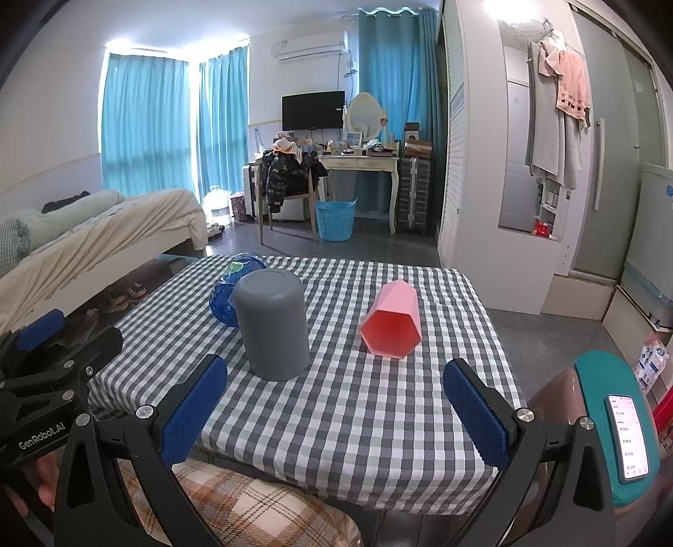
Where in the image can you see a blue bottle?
[227, 289]

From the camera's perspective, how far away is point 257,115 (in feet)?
8.473

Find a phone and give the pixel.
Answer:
(626, 438)

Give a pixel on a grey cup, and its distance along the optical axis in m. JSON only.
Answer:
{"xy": [273, 324], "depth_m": 0.222}

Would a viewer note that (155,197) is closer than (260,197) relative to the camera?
Yes

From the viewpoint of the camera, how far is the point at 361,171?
2.484 meters

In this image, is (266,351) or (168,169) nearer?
(266,351)

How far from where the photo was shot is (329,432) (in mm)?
198

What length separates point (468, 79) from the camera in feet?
2.463

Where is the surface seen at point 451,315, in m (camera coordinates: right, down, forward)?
(0.167, 0.048, 0.348)

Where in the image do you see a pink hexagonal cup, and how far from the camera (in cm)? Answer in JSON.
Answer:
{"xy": [390, 320], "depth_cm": 26.3}

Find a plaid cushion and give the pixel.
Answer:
(252, 509)

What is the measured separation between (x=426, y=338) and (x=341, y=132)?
2.661 m

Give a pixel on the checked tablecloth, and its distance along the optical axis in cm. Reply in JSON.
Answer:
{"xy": [378, 400], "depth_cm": 23.0}

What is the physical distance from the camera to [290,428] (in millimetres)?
201

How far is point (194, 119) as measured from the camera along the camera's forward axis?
2.726 metres

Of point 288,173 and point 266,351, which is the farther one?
point 288,173

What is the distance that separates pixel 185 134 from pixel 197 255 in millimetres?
2356

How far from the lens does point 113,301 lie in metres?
1.145

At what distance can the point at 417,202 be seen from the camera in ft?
7.017

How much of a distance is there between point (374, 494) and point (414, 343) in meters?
0.161

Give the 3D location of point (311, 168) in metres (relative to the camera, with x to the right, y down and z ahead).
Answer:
(-0.188, -0.883, 1.866)

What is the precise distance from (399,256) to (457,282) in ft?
4.855
